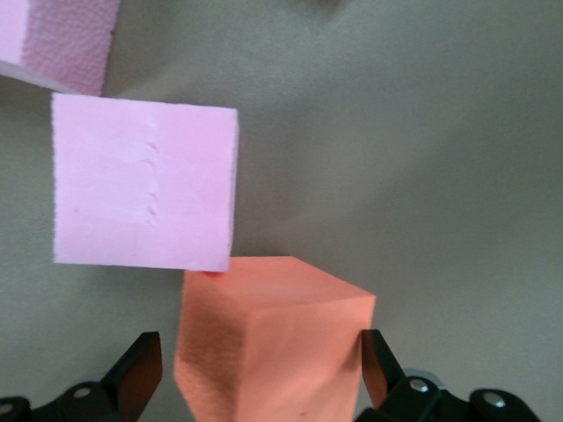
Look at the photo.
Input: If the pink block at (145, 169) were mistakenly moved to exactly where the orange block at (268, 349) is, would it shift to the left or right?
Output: right
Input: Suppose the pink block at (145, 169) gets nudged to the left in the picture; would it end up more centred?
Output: no
